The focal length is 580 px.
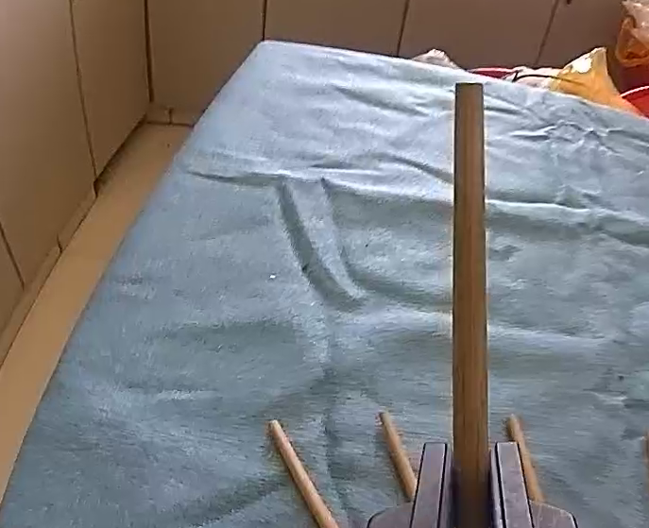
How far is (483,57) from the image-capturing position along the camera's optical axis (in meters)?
1.42

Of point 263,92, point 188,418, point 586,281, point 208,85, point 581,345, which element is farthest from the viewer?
point 208,85

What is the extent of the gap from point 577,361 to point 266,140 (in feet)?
0.89

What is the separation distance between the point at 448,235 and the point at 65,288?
1.16m

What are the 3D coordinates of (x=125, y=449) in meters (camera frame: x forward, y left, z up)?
(0.251, 0.096, -0.082)

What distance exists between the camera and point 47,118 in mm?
1163

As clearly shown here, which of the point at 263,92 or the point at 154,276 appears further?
the point at 263,92

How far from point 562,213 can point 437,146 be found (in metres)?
0.11

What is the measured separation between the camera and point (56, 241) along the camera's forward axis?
130.8 centimetres

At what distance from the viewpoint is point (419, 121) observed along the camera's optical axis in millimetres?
467

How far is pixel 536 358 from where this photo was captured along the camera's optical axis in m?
0.30

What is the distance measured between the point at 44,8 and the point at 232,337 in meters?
1.07

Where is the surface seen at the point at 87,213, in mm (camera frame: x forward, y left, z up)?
(1449, 635, 138)

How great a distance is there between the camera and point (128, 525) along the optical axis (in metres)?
0.23

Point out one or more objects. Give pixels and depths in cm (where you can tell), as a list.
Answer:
- wooden chopstick (469, 266)
- blue towel (250, 342): 30.0 cm

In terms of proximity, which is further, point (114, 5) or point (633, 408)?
point (114, 5)

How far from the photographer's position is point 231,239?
353 millimetres

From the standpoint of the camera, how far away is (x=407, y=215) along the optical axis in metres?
0.38
